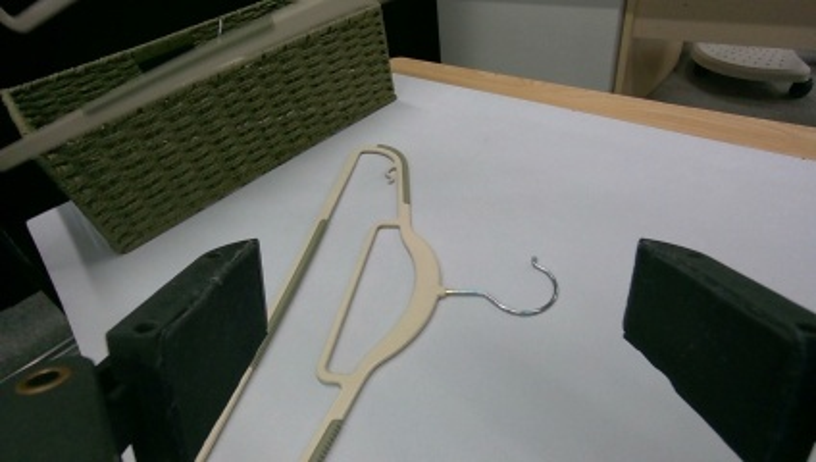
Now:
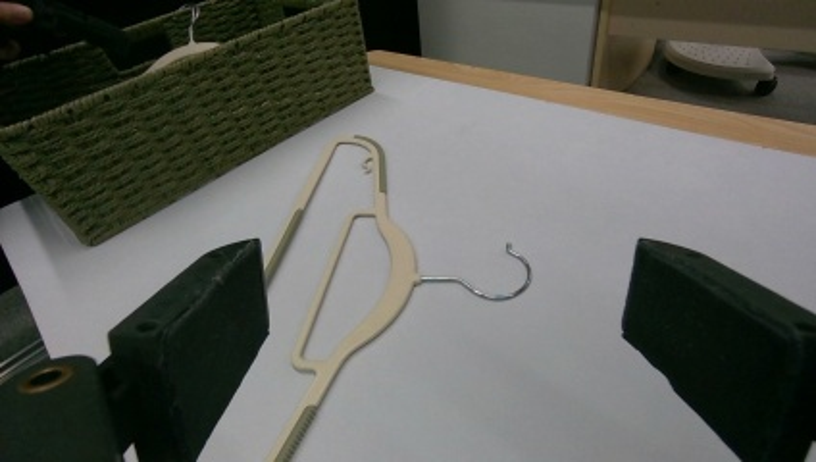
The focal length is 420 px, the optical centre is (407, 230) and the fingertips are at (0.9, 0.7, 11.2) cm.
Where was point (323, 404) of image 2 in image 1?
[349, 418]
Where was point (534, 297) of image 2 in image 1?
[560, 312]
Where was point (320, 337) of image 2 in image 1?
[345, 351]
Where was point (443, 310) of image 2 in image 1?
[468, 325]
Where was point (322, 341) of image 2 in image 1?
[347, 355]
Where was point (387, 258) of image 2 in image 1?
[412, 271]
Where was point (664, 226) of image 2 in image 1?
[693, 238]
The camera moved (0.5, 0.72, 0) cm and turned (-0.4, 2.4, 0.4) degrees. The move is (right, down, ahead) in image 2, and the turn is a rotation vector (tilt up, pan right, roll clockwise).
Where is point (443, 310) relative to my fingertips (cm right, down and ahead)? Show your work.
Same point in image 1: (468, 325)
Lens distortion: small
With the camera's turn undone = (468, 325) rotated by (0.4, -2.4, -0.4) degrees = (451, 321)
Parallax in y = 321 - 310 = 11 px
Pixels from centre = 321 - 230 = 91 px
Depth = (focal length · move down - pixels from centre · move ahead) / parallax = (420 · 0.72 - 91 · 0) / 11 = (302.4 - 0) / 11 = 302.4 / 11 = 27.5 cm
Right of the camera = (x - centre x) · depth / focal length = (443 - 407) · 27.5 / 420 = 2.4 cm
Down from the camera = (y - centre y) · depth / focal length = (310 - 230) · 27.5 / 420 = 5.2 cm
Offset = (right, down, depth) - fingertips = (2.4, 5.2, 27.5) - (0.9, 0.7, 11.2) = (1.5, 4.5, 16.3) cm
Would the fingertips close on that exact spot? no
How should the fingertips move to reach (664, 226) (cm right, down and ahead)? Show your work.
Same point in image 1: (693, 238)
Lens distortion: small
With the camera's turn undone = (693, 238) rotated by (0.4, -2.4, -0.4) degrees = (668, 233)
Parallax in y = 233 - 226 = 7 px, too small to triangulate
Depth by eye ≈ 30.4 cm
Right of the camera ≈ 18.8 cm
Down from the camera ≈ -0.3 cm
Offset = (right, down, depth) - fingertips = (18.8, -0.3, 30.4) - (0.9, 0.7, 11.2) = (17.9, -1.0, 19.2) cm
Would the fingertips close on that exact spot? no
